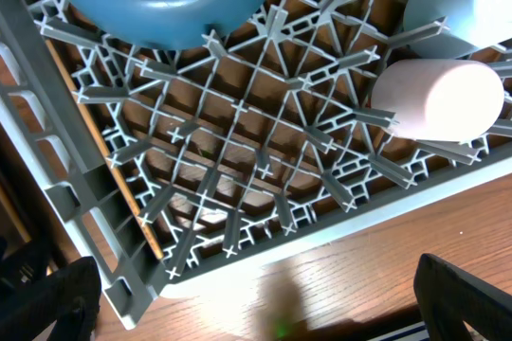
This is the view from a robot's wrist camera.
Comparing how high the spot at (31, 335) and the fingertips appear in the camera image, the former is lower.
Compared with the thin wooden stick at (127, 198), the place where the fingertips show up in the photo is lower.
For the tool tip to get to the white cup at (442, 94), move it 0.129 m to the right, 0.030 m up and 0.148 m forward.
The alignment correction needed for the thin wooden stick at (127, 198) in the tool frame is 0.137 m to the left and 0.088 m down.
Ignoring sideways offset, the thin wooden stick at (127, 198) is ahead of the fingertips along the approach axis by 0.204 m.
